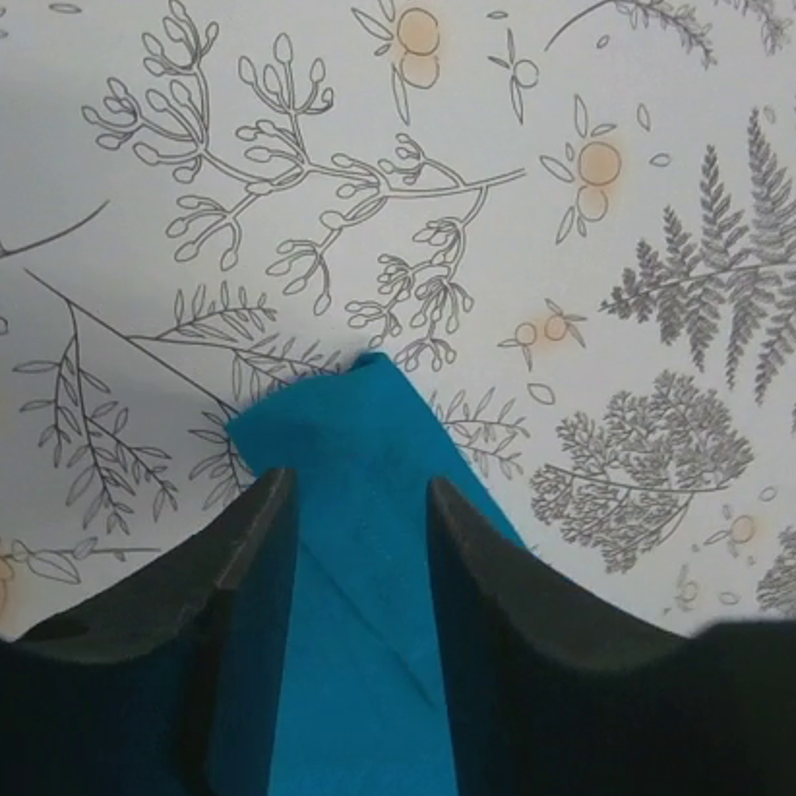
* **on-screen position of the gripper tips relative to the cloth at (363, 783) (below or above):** above
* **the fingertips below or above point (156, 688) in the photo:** above
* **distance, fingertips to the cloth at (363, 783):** 4 inches
